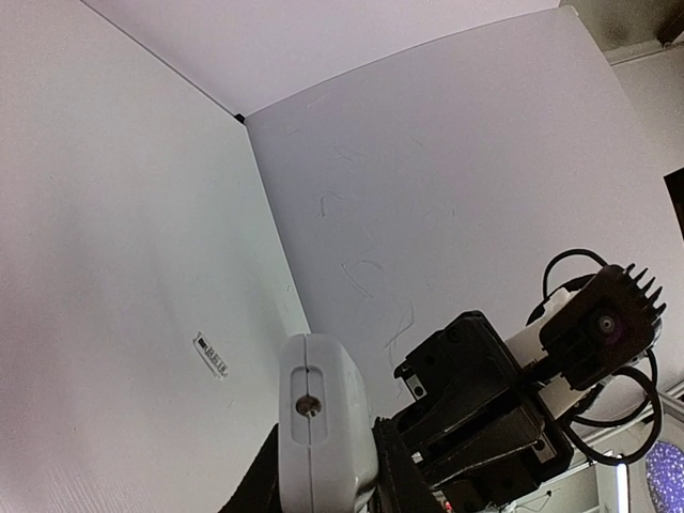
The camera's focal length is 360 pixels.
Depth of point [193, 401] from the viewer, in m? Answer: 0.348
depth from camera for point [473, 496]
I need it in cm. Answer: 14.7
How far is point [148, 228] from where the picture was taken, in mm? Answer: 383
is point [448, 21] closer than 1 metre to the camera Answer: yes
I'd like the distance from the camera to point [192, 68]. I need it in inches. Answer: 25.1
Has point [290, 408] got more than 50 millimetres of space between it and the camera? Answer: yes
